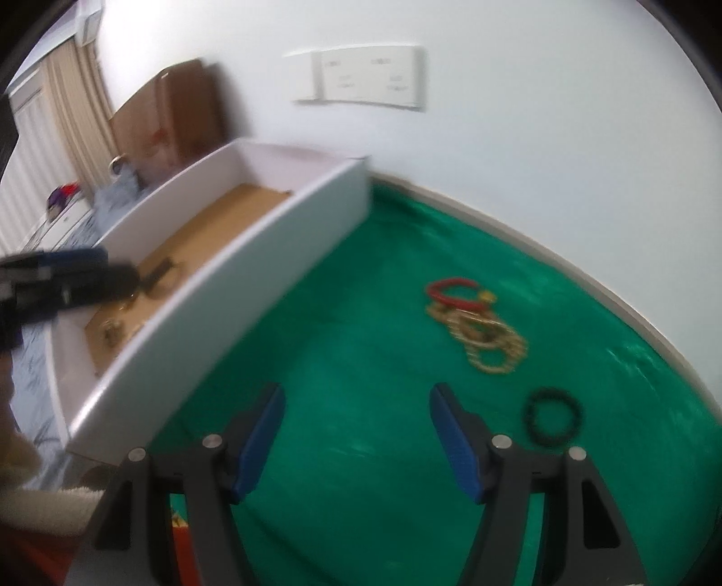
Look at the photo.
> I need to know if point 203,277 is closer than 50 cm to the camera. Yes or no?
Yes
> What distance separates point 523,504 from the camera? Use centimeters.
4.7 cm
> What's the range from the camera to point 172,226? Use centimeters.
42.1 cm
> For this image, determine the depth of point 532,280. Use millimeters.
293 mm
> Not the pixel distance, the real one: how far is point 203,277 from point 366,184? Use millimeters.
252 mm
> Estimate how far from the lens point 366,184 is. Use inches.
14.1 in
